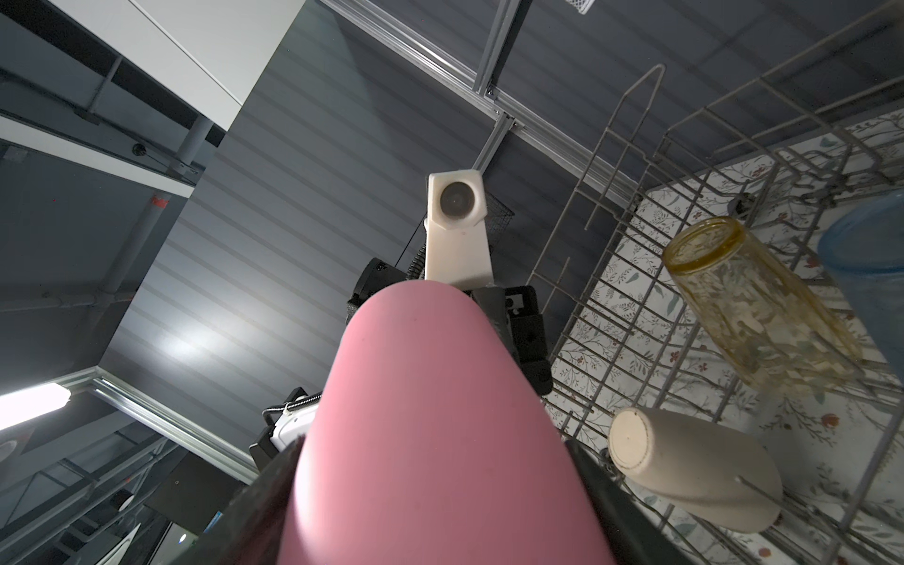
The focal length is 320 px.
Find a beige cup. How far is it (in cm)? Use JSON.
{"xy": [682, 456], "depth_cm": 24.5}
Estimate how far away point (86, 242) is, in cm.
209.4
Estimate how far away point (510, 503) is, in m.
0.07
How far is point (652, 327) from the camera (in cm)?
51.8
